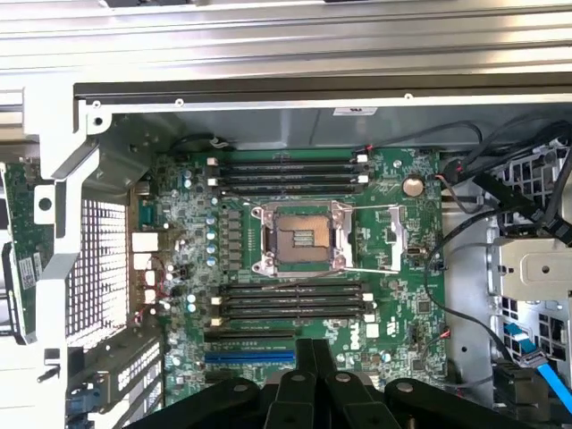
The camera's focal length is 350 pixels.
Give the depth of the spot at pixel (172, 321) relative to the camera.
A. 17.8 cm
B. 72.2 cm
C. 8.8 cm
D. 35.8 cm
D. 35.8 cm

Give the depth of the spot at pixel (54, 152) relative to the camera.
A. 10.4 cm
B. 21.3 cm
B. 21.3 cm

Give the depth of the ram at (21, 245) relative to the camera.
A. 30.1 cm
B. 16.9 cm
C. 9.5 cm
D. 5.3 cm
A. 30.1 cm

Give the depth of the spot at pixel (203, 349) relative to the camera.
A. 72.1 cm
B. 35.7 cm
B. 35.7 cm

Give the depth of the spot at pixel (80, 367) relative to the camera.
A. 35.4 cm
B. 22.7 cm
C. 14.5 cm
B. 22.7 cm

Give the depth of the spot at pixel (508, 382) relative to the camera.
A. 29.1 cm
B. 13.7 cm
A. 29.1 cm

